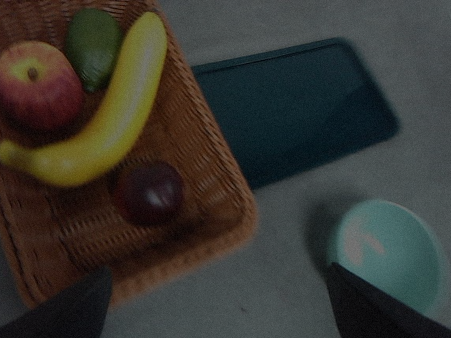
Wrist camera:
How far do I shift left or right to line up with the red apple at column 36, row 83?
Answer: 14.9 cm left
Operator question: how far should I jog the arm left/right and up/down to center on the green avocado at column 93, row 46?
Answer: 11.9 cm left / 7.8 cm up
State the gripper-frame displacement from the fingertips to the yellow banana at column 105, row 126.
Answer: 10.3 cm left / 1.1 cm up / 21.2 cm forward
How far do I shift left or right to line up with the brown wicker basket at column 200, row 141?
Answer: 2.1 cm left
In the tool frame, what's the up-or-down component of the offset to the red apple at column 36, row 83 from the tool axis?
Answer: 4.9 cm up
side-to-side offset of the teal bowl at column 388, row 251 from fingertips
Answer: 19.3 cm right
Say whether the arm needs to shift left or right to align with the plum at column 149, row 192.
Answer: left
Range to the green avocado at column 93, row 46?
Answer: 33.2 cm
